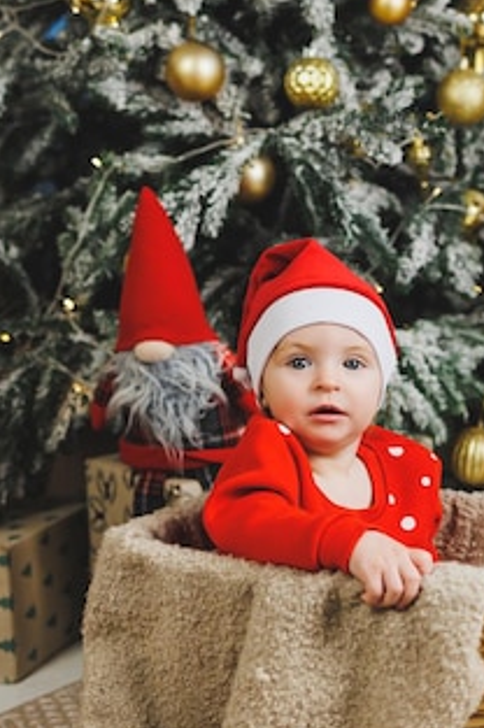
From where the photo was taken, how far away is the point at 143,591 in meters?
1.28

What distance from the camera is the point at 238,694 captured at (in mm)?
1172

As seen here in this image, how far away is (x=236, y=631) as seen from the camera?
1.22 metres

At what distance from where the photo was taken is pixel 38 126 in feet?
6.98

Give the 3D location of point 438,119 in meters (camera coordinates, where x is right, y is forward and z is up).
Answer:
(0.29, 2.05, 0.37)

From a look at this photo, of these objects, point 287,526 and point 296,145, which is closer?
point 287,526

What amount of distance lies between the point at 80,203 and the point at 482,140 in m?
0.63

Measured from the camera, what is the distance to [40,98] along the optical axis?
201cm

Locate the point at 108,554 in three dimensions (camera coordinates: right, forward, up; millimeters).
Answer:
(-123, 1293, -176)

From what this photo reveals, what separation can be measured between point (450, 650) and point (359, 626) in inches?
3.7

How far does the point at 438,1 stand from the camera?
2.03m

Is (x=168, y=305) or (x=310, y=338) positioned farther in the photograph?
(x=168, y=305)

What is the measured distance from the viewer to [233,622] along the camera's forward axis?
1.21m

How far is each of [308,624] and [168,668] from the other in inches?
6.9

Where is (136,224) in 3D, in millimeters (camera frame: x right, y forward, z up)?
(-131, 1727, 174)

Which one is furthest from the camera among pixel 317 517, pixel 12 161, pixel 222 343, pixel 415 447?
pixel 12 161

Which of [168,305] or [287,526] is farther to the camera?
[168,305]

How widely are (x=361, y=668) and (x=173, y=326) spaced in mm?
665

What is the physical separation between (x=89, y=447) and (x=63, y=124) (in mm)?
590

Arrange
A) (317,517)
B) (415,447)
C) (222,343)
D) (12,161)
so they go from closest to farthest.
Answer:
(317,517)
(415,447)
(222,343)
(12,161)

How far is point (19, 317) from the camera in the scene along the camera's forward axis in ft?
6.69

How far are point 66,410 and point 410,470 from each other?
57cm

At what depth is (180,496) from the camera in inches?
68.4
